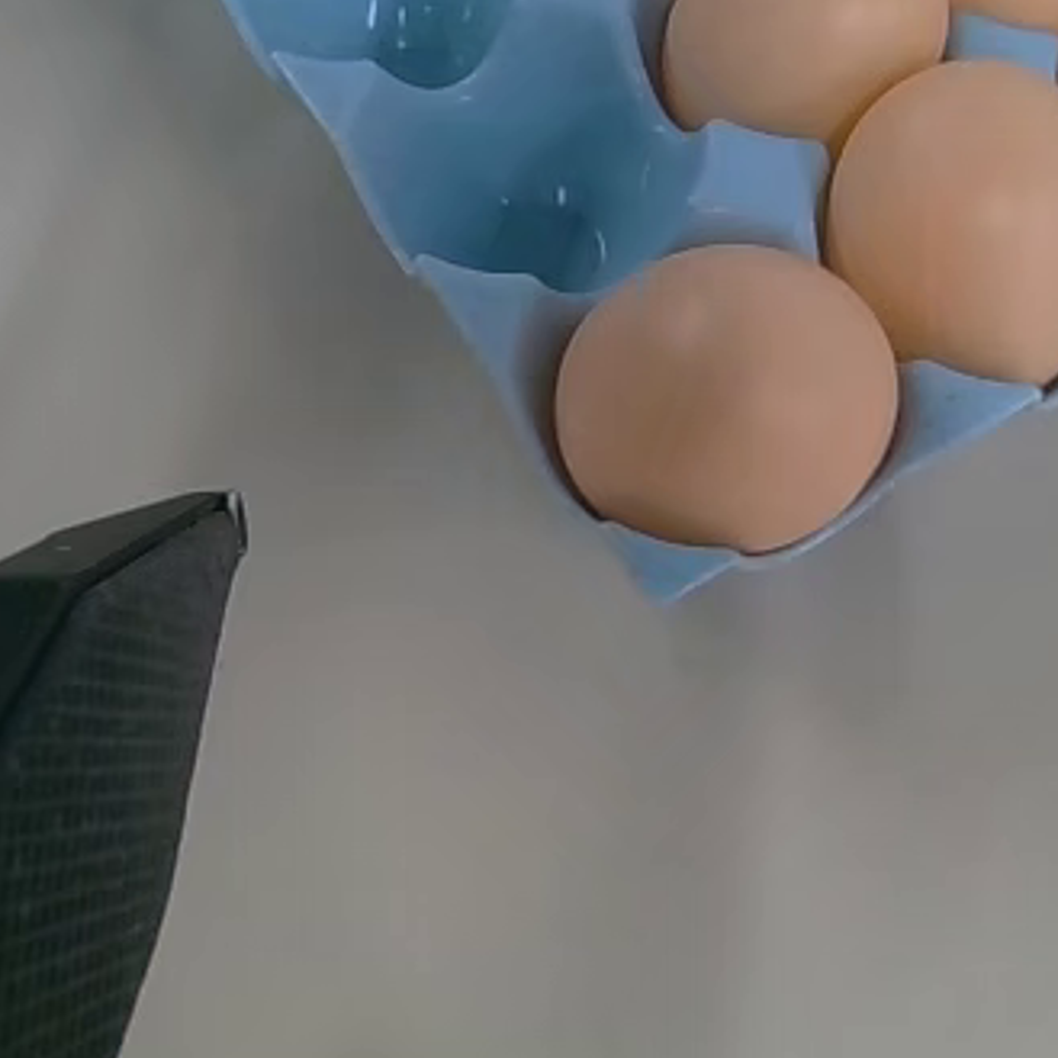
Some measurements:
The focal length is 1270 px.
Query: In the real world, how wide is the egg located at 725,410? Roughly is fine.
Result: around 4 cm
